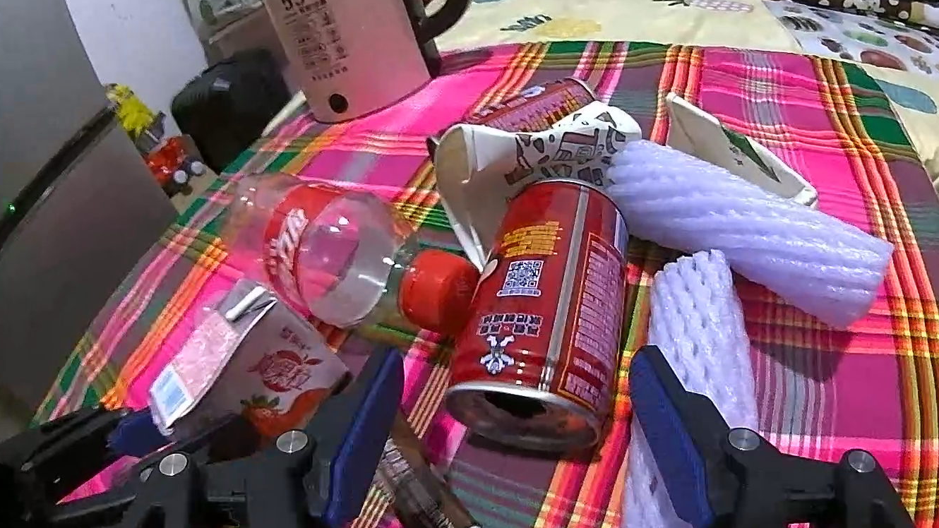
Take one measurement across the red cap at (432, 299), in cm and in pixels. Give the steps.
Actual size ≈ 2.9 cm
Edges: (422, 329), (450, 252)
Size in pixels = √((450 - 422)² + (329 - 252)²) = 82 px
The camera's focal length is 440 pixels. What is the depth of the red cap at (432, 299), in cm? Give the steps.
Depth = focal length · actual size / size in pixels = 440 · 2.9 / 82 = 15.6 cm
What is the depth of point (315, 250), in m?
0.159
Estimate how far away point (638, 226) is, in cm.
16.6
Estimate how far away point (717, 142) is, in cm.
17.0
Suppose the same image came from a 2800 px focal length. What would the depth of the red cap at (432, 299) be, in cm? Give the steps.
Depth = focal length · actual size / size in pixels = 2800 · 2.9 / 82 = 99.0 cm
